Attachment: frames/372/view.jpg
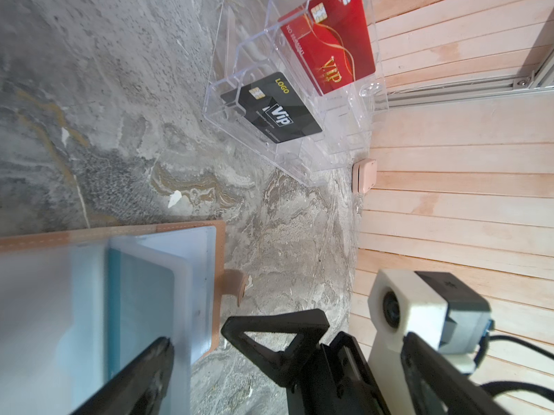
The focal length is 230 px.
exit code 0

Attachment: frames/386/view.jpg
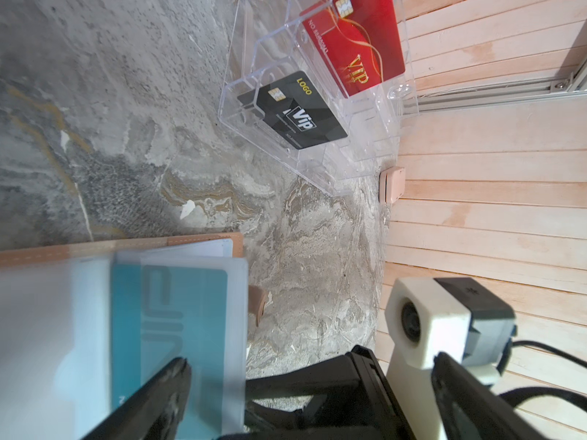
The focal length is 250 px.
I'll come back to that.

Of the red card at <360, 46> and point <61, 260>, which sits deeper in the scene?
red card at <360, 46>
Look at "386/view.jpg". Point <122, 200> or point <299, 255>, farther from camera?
point <299, 255>
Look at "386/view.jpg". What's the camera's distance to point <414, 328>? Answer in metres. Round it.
0.11
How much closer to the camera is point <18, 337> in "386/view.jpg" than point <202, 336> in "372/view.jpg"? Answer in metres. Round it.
0.08
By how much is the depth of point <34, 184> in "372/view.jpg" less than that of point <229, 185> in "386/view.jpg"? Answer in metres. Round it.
0.08
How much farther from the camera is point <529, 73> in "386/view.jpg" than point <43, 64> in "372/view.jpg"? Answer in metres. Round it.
0.44
